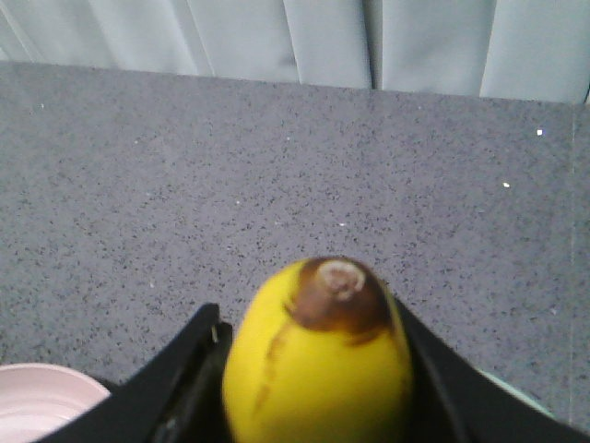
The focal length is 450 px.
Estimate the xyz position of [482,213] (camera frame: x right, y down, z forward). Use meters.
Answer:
(0.143, 0.002, 0.342)

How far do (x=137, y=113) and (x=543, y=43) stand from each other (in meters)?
0.417

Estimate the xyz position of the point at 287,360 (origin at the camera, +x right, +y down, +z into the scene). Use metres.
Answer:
(-0.001, 0.024, 0.074)

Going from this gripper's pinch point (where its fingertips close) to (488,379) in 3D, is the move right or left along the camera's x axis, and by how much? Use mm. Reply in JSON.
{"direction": "right", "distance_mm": 29}

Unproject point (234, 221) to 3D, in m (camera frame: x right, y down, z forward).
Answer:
(-0.048, 0.009, 0.375)

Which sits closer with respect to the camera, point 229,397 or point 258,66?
point 229,397

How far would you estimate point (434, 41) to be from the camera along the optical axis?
0.434m

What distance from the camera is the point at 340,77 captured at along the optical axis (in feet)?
1.614

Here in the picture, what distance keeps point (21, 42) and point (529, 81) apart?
659 mm

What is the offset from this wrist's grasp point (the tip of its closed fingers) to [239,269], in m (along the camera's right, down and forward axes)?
(-0.042, 0.011, 0.222)

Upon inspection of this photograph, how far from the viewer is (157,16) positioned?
0.531 meters

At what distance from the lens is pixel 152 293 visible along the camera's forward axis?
334 mm

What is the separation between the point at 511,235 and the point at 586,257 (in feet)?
0.153

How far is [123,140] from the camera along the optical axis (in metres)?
0.488

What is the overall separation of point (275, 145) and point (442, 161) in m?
0.156

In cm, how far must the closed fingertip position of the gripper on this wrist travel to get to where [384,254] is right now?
22.1

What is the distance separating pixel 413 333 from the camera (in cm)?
9.1

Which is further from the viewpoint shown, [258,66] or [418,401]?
[258,66]

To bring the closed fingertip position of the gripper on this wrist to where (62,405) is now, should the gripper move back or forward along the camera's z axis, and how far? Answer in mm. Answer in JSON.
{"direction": "forward", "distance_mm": 145}

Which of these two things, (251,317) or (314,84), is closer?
(251,317)

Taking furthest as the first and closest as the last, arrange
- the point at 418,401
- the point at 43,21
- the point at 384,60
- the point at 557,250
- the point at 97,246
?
the point at 43,21, the point at 384,60, the point at 97,246, the point at 557,250, the point at 418,401

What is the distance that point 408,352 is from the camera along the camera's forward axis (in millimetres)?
86

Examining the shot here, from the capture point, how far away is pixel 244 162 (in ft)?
1.411

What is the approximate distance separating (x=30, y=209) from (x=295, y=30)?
1.017ft

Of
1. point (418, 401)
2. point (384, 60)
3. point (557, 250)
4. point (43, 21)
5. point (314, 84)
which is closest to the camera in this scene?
point (418, 401)

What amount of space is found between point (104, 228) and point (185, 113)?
0.573 ft

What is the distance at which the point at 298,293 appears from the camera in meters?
0.082
